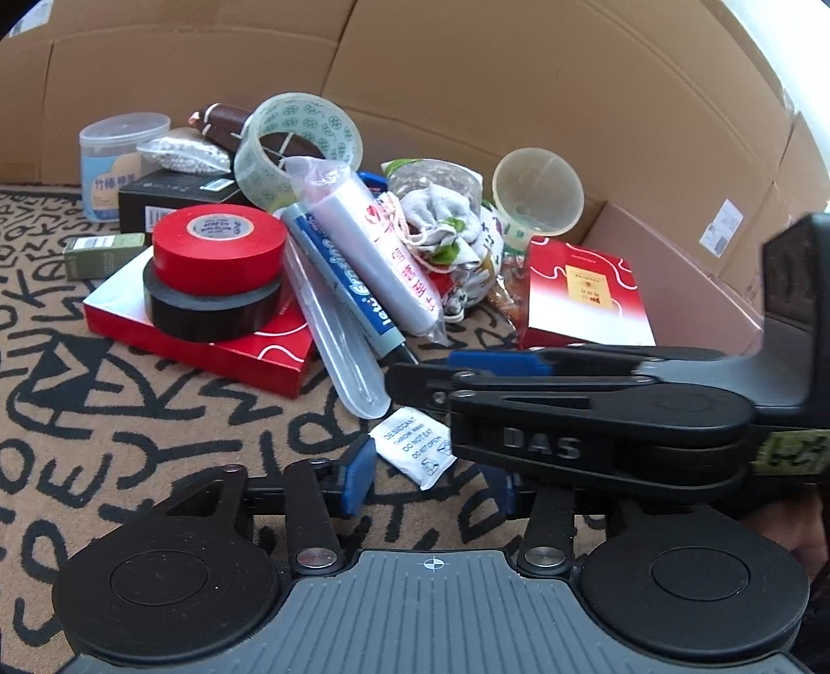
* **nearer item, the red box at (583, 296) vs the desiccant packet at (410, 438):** desiccant packet
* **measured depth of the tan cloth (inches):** 5
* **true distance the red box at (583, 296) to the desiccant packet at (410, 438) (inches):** 7
